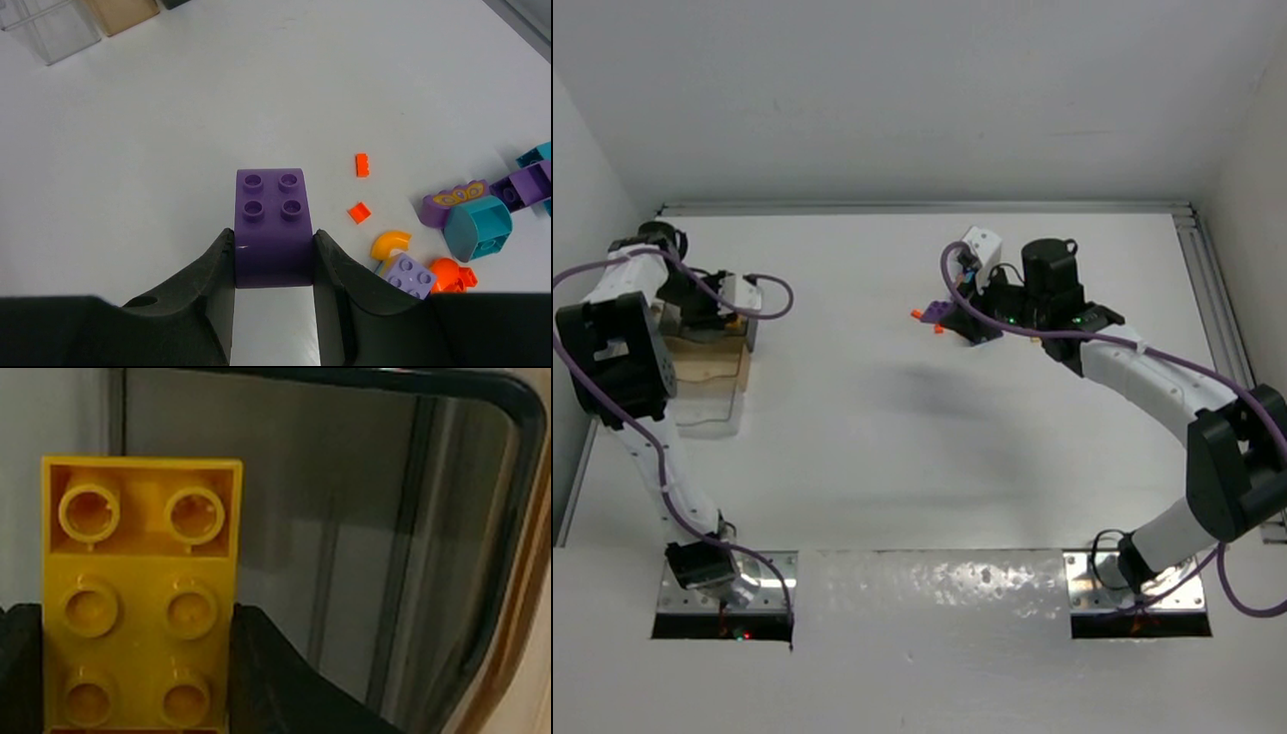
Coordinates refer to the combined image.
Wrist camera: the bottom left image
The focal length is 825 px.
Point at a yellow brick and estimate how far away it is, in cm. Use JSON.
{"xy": [142, 545], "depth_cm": 13.3}
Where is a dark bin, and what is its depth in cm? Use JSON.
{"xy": [331, 377], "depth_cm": 10.1}
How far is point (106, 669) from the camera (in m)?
0.134
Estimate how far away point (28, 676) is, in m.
0.128
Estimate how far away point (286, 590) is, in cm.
17.8
